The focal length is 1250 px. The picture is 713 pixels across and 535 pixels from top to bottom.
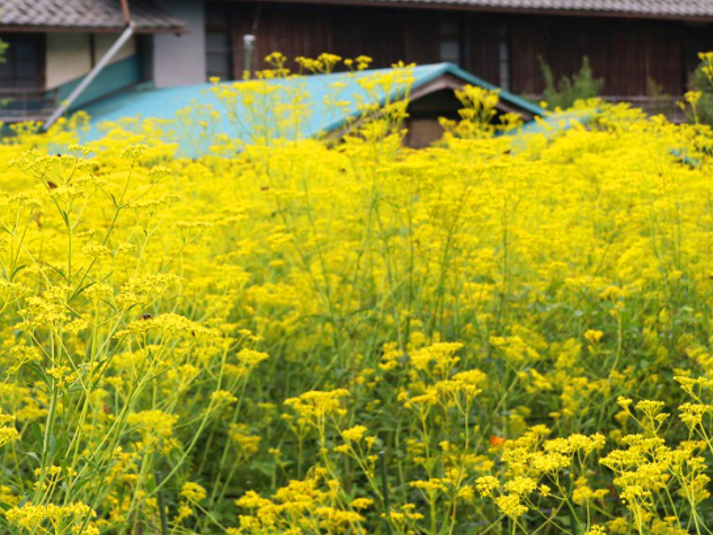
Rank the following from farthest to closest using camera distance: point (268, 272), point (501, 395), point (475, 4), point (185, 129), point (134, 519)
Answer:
point (475, 4) → point (185, 129) → point (268, 272) → point (501, 395) → point (134, 519)

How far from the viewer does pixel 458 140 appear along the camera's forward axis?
195 inches

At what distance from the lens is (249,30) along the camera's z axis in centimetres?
1800

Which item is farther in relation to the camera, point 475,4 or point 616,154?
point 475,4

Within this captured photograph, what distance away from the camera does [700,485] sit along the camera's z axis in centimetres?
327

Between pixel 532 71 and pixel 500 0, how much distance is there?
4.91 feet

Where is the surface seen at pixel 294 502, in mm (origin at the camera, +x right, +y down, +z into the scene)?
(-155, 583, 3111)

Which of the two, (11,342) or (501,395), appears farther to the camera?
(501,395)

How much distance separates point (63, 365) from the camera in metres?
2.89

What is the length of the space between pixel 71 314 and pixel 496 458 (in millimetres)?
1288

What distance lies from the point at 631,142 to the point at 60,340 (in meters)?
4.01

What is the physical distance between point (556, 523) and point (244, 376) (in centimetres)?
101

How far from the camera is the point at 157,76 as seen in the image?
1700 cm

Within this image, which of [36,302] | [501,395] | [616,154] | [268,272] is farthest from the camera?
[616,154]

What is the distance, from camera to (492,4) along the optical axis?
1956 cm

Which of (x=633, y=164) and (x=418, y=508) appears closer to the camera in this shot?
(x=418, y=508)

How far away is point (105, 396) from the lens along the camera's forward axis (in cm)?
345

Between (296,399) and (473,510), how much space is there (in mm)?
912

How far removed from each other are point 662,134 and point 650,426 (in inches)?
160

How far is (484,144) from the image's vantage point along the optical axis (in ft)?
15.6

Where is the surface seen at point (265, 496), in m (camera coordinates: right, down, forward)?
(-0.27, 0.67, 3.69)

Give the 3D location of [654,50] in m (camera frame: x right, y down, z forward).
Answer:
(5.25, -3.82, 22.13)

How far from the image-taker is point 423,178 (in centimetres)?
423
